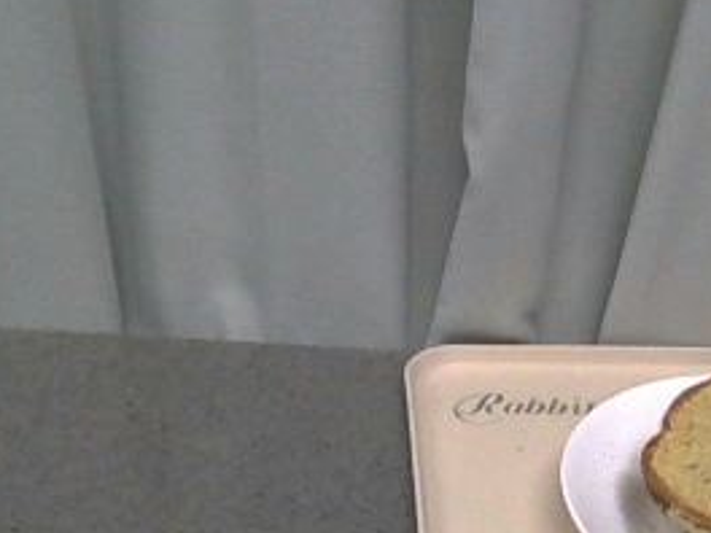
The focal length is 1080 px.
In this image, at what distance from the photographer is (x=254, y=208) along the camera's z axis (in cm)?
66.0

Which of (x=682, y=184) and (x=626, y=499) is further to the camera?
(x=682, y=184)

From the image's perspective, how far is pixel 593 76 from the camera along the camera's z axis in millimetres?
612

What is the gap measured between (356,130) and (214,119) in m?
0.082

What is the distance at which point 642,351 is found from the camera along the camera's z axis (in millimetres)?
672

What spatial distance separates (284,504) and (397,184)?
20.3cm

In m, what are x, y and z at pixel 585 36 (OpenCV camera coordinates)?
(0.126, -0.124, 0.599)

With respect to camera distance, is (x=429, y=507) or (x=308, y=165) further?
(x=308, y=165)

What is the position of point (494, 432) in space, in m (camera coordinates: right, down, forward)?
(0.080, 0.095, 0.606)

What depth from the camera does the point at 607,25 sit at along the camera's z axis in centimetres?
60.1

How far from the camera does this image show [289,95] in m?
0.621

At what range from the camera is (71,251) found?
2.230ft

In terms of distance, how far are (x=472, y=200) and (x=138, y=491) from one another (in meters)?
0.248

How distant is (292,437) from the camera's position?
59.9 cm

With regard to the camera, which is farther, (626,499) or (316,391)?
(316,391)

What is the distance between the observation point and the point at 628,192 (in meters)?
0.640

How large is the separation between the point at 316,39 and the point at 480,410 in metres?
0.226

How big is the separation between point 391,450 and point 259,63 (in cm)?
22.4

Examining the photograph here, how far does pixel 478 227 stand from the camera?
0.639m

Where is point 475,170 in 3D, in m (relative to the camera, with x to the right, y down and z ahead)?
(0.069, -0.053, 0.620)

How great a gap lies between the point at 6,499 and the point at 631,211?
382mm
